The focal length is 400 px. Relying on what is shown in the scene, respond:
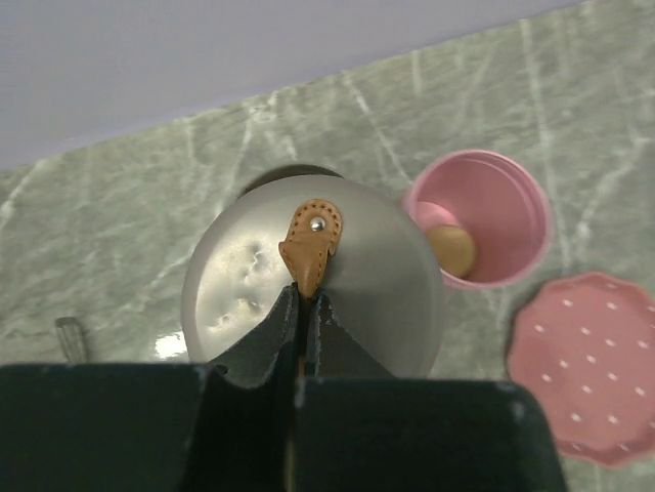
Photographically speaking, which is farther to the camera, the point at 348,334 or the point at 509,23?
the point at 509,23

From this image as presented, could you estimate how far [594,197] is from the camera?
469 mm

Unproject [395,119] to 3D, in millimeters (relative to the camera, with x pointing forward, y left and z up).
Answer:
(467, -81, 151)

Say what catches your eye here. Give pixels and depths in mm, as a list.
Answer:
- beige ball [451, 249]: 400 mm
- silver lid [241, 282]: 154 mm
- pink cup [534, 220]: 308 mm

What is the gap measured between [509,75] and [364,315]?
0.46m

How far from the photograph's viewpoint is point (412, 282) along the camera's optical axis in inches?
6.11

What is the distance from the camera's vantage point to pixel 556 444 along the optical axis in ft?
1.33

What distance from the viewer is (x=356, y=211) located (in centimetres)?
15.8

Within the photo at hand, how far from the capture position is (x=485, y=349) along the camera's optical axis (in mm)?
434

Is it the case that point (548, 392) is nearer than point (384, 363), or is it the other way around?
point (384, 363)

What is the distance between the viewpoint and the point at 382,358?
0.499 ft

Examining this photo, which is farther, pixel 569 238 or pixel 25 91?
pixel 569 238

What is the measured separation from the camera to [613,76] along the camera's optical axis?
496 millimetres

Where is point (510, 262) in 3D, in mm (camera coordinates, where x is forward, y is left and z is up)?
(326, -151, -12)

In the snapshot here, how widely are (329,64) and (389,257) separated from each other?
0.38 m

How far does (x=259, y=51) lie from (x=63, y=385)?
43.1 cm

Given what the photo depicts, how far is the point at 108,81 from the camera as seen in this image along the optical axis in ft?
1.23

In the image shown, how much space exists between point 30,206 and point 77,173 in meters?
0.06
